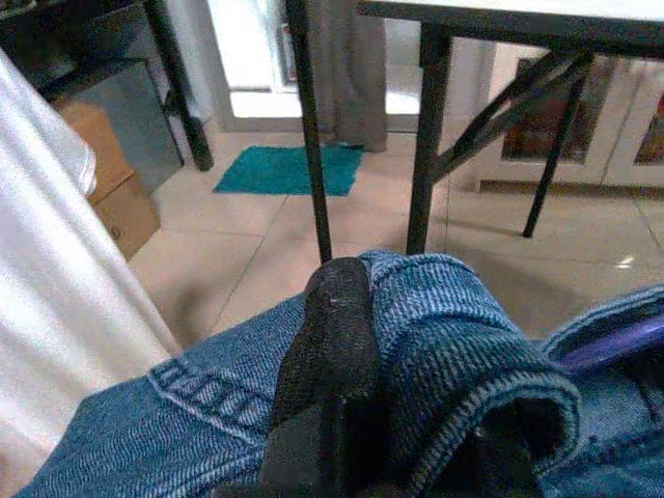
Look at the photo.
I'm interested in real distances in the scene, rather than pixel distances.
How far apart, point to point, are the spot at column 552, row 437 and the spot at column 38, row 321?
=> 474mm
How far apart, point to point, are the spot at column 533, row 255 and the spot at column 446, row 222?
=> 244mm
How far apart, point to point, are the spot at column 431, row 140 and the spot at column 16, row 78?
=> 461mm
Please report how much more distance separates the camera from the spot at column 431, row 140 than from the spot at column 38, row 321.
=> 136mm
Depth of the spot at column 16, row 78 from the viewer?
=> 416mm
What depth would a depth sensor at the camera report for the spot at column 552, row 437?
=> 62mm
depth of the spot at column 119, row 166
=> 1097mm
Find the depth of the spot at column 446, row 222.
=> 1188mm
